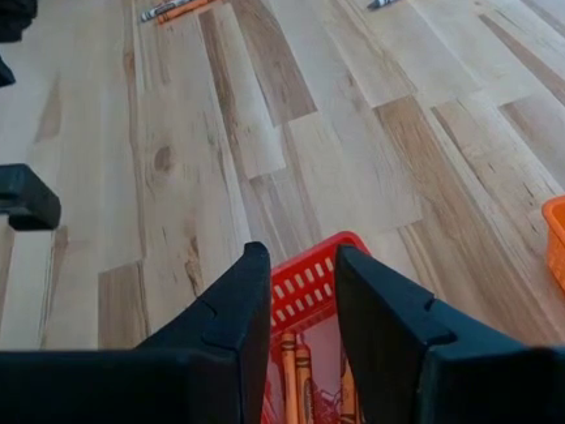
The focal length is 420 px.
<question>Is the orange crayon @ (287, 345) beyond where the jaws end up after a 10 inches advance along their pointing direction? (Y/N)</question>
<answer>N</answer>
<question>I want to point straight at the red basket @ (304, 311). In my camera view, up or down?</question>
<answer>down</answer>
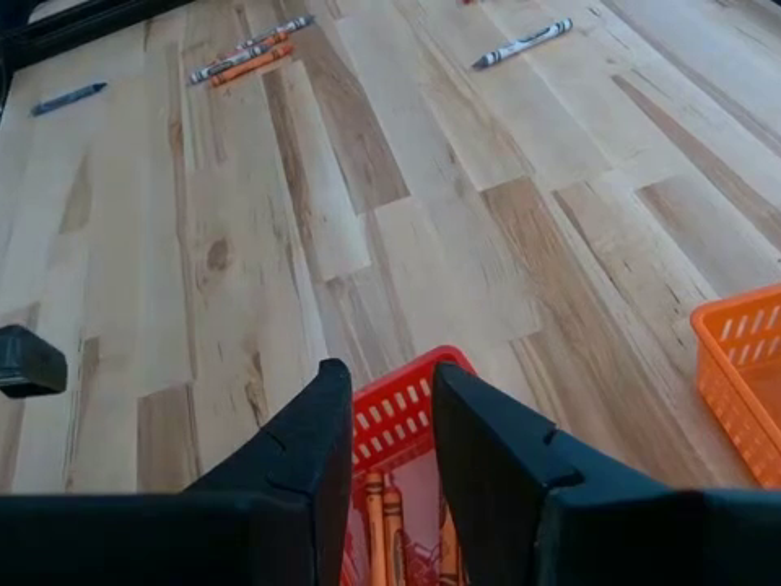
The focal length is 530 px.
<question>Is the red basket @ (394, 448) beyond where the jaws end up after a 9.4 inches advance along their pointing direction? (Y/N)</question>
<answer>N</answer>
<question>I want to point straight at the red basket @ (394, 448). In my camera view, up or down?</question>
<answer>down</answer>
